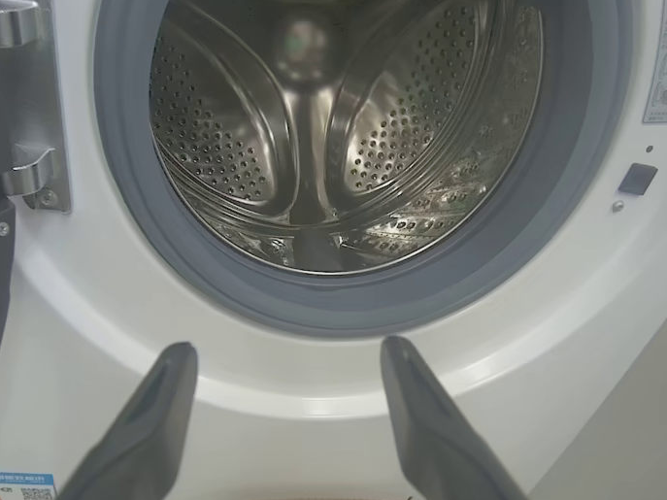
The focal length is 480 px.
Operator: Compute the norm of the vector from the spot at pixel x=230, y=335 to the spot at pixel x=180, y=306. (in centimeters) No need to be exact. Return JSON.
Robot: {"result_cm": 5}
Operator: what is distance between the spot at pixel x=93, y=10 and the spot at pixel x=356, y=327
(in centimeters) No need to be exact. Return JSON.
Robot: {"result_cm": 27}
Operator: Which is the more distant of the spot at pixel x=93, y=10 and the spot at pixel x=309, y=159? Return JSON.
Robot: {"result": "spot at pixel x=309, y=159"}
